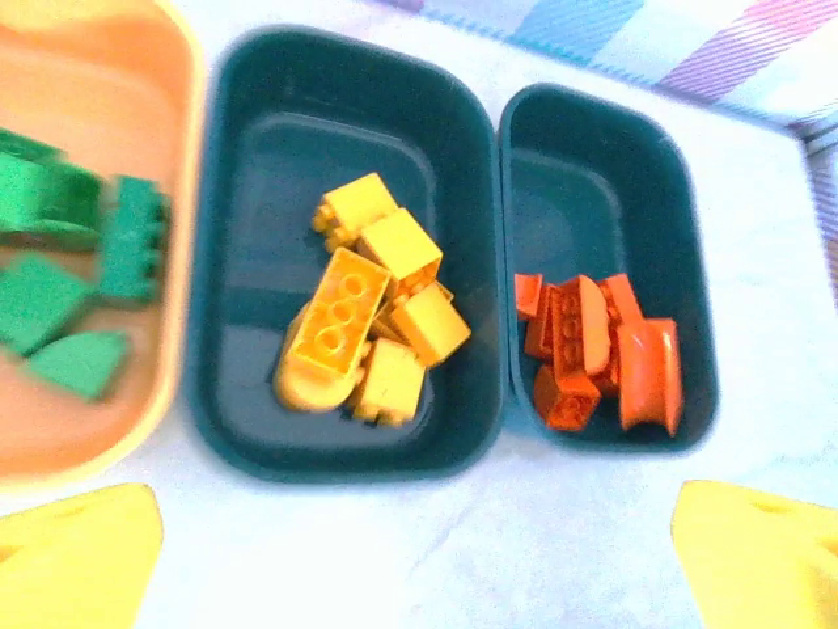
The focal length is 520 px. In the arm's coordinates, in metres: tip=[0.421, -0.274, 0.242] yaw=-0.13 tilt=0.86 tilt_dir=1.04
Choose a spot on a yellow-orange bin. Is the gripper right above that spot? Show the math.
Yellow-orange bin: at (172, 380)
Spot straight below the gripper: (251, 494)
Offset right in the image ≈ -0.046 m
Offset up in the image ≈ 0.046 m
Image right, in the arm's axes = (cos(yaw), sin(yaw)) = (cos(-0.13), sin(-0.13)) = (0.992, -0.130)
Image up, in the arm's axes = (-sin(yaw), cos(yaw)) = (0.130, 0.992)
Move = offset right · image right + offset up · image up = -0.046 · (0.992, -0.130) + 0.046 · (0.130, 0.992) = (-0.040, 0.052) m
Target = tip + move = (0.421, -0.274) + (-0.040, 0.052) = (0.381, -0.222) m
Length of the move = √((-0.040)² + 0.052²) = 0.066 m
Lined up (within 0.02 m)? 0.066 ≥ 0.02, so no
